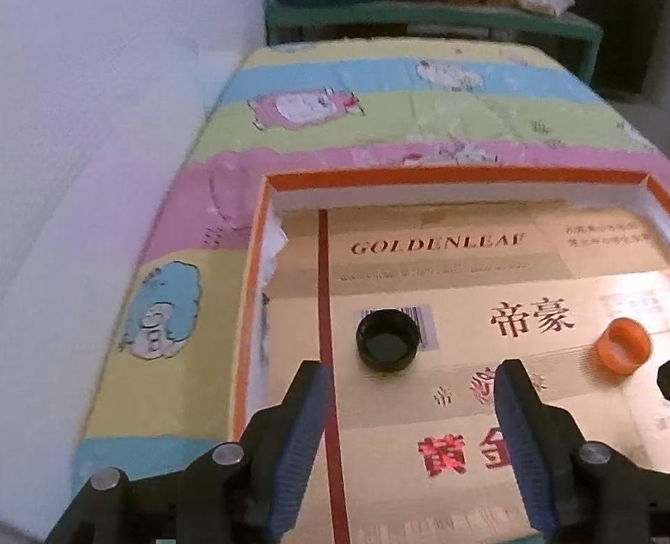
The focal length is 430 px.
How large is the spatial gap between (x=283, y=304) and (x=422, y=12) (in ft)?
2.766

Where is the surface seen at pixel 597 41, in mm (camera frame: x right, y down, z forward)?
(620, -576, 801)

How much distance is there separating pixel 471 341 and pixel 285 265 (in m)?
0.116

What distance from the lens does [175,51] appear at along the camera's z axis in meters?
0.351

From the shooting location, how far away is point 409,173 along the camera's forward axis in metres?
0.280

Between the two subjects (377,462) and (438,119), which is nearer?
(377,462)

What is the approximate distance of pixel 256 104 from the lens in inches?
17.59

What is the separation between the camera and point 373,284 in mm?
240

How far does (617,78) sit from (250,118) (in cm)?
214.0

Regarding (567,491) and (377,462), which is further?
(377,462)

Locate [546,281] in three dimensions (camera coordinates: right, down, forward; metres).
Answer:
(0.124, 0.006, 0.233)

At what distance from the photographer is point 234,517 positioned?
6.8 cm

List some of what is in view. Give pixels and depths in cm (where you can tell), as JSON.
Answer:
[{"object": "white wall", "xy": [34, 50]}, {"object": "shallow orange-rimmed tray", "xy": [455, 177], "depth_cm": 28.1}, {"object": "cloth-covered table", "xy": [420, 106], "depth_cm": 42.1}, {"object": "orange bottle cap", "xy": [624, 345], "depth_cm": 18.9}, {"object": "black bottle cap", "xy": [389, 341], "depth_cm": 20.5}]

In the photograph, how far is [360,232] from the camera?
0.277 m

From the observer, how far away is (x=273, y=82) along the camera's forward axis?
49.7 cm

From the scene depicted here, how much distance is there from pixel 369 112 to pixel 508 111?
0.154 meters

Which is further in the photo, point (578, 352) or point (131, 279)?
point (131, 279)

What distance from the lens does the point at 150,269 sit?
271mm
